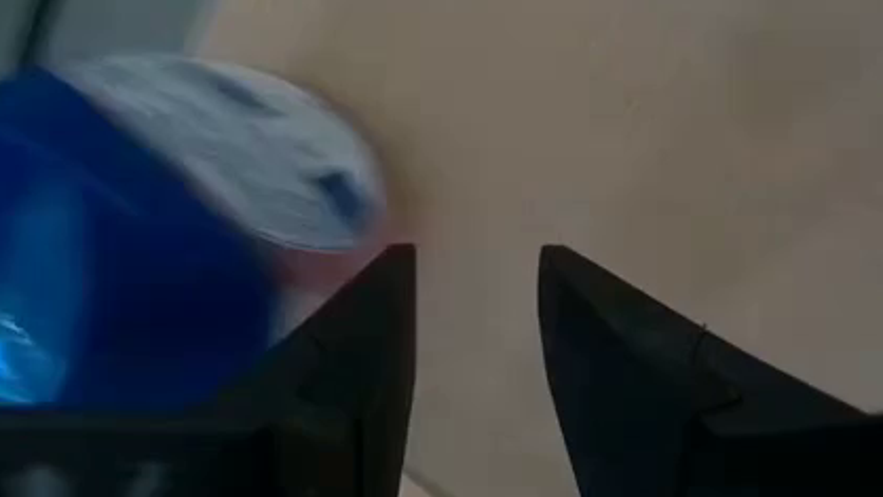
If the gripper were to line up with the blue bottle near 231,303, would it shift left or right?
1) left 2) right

1)

